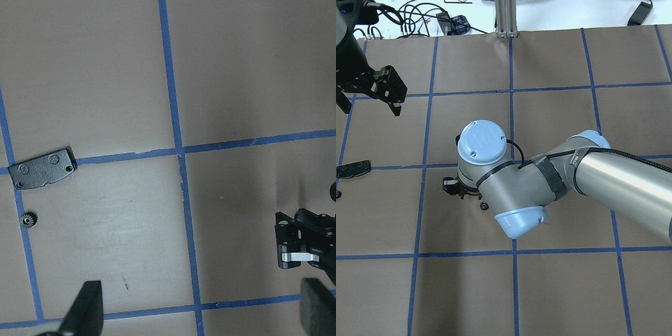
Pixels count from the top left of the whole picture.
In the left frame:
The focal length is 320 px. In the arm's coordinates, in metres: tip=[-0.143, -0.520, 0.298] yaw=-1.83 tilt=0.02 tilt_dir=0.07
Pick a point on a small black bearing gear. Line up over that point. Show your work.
Small black bearing gear: at (29, 220)
Where the gripper would land: (185, 188)
Error right in the picture ≈ -0.226 m
Error up in the picture ≈ -0.041 m
Picture right, in the arm's axes = (cos(yaw), sin(yaw)) = (cos(-1.83), sin(-1.83)) = (-0.256, -0.967)
Picture up, in the arm's axes = (-sin(yaw), cos(yaw)) = (0.967, -0.256)
Move = error right · picture right + error up · picture up = -0.226 · (-0.256, -0.967) + (-0.041) · (0.967, -0.256) = (0.018, 0.229) m
Goal = tip + move = (-0.143, -0.520) + (0.018, 0.229) = (-0.125, -0.291) m
Length of the move = √(0.018² + 0.229²) = 0.230 m
Lined up already (within 0.02 m)? 0.230 ≥ 0.02, so no
